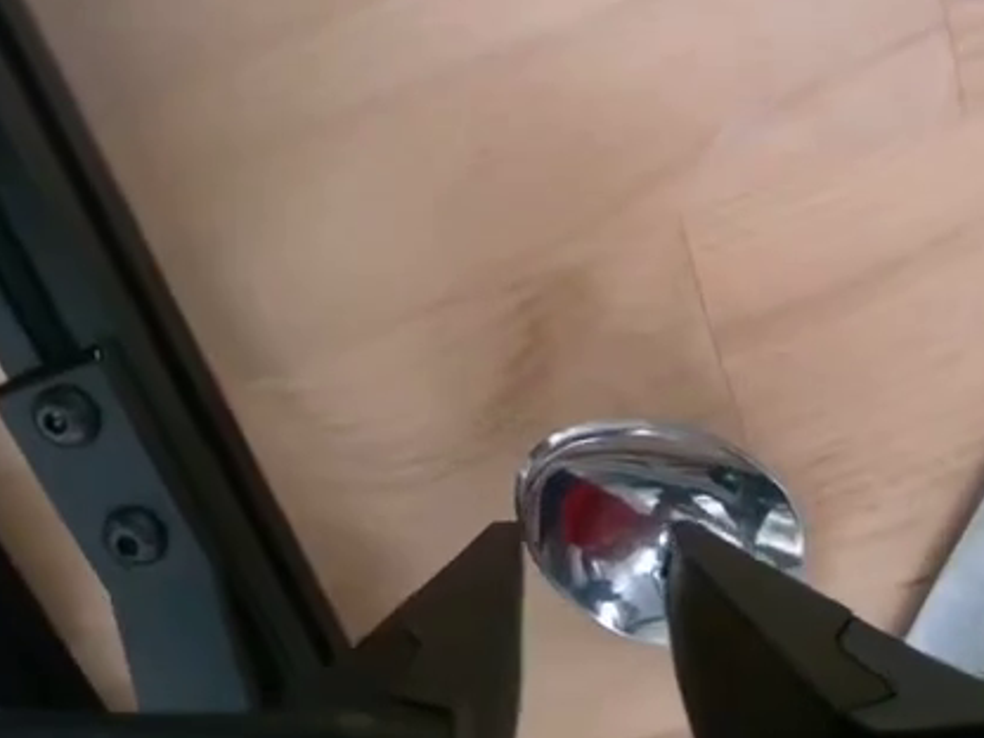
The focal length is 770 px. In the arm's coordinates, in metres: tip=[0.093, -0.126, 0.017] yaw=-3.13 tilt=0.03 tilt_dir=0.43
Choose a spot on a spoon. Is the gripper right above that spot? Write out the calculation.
Spoon: pixel (620, 478)
Going straight down, the gripper lands at: (580, 510)
Gap right in the image ~ 0.007 m
Gap up in the image ~ 0.005 m
Image right, in the arm's axes = (cos(yaw), sin(yaw)) = (cos(-3.13), sin(-3.13)) = (-1.000, -0.012)
Image up, in the arm's axes = (-sin(yaw), cos(yaw)) = (0.012, -1.000)
Move = gap right * image right + gap up * image up = 0.007 * (-1.000, -0.012) + 0.005 * (0.012, -1.000) = (-0.007, -0.005) m
Target = tip + move = (0.093, -0.126) + (-0.007, -0.005) = (0.086, -0.131) m
Distance to move = sqrt((-0.007)**2 + (-0.005)**2) = 0.009 m
Lined up (within 0.02 m)? 0.009 < 0.02, so yes
